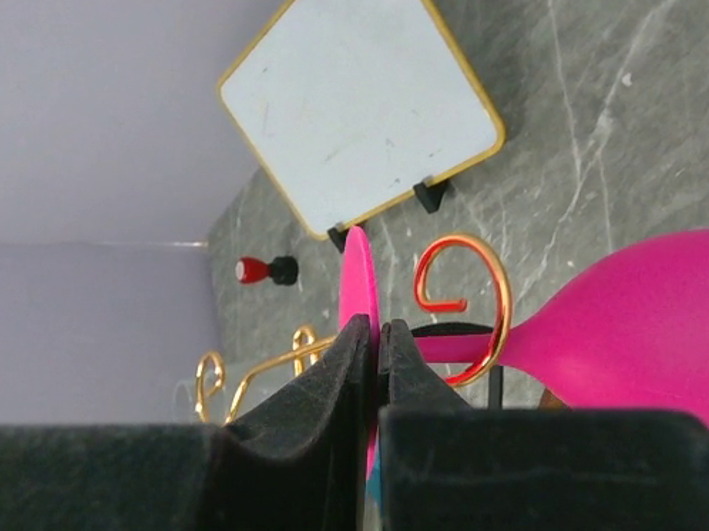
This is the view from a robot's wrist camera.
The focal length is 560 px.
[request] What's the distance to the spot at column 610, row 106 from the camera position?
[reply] about 15.6 in
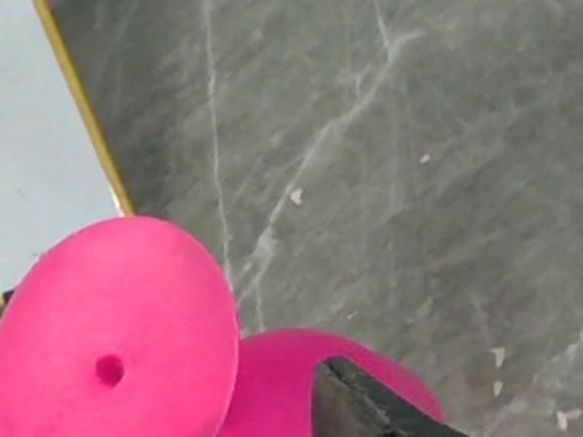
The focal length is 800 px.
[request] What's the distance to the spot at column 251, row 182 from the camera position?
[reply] about 19.4 in
